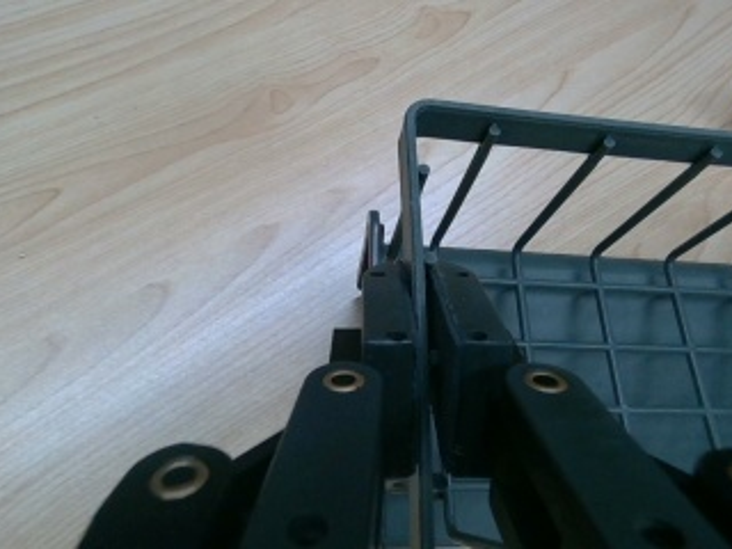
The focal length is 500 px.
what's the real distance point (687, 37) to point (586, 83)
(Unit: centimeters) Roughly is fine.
8 centimetres.
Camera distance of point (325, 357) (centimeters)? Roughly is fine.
19 centimetres.
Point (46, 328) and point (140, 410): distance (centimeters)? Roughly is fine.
5 centimetres.
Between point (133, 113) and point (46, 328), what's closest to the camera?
Point (46, 328).
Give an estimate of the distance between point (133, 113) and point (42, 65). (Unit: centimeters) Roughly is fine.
5 centimetres.
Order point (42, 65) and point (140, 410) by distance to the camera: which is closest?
Point (140, 410).
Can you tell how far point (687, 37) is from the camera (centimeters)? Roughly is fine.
29 centimetres.
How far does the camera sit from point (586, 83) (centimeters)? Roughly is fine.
27 centimetres.
